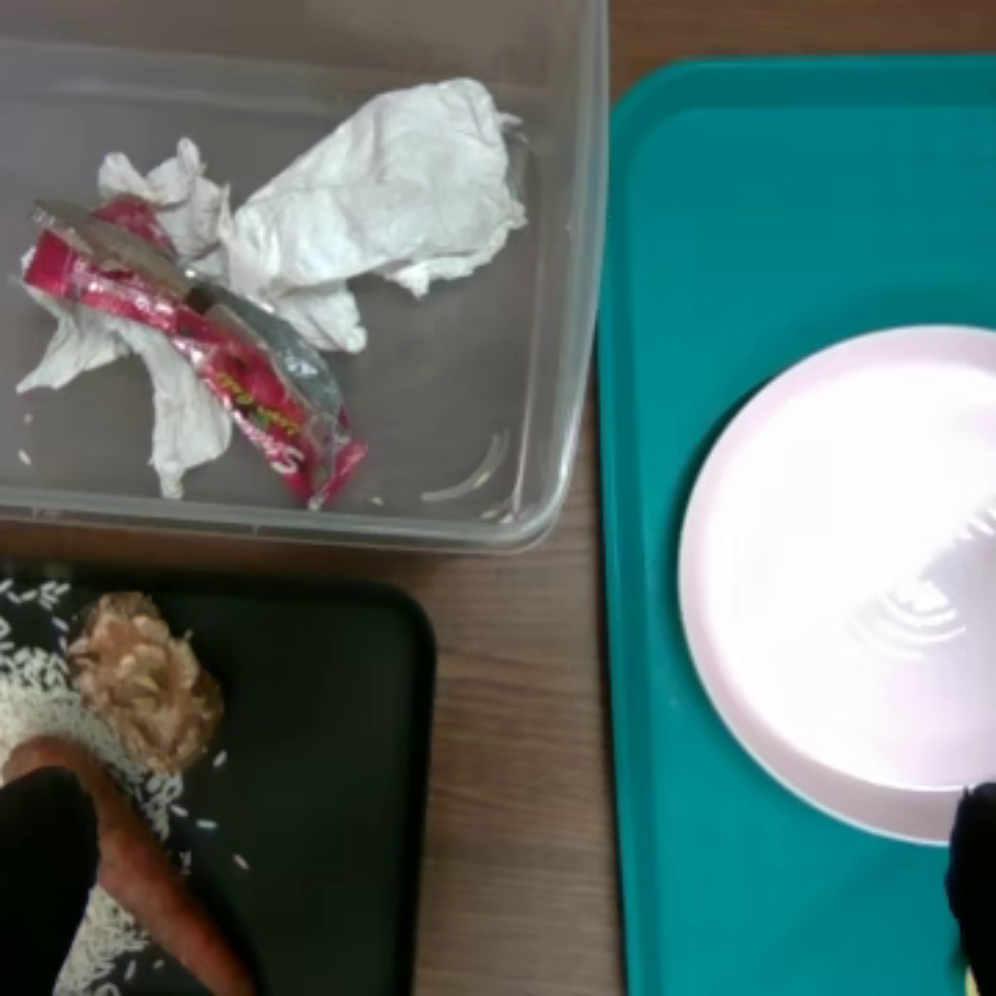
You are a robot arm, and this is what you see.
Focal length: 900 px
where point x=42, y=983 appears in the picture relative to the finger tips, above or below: below
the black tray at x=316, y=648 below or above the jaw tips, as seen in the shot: above
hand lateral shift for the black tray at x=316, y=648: 80 mm left
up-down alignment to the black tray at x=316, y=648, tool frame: 130 mm down
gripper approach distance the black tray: 213 mm
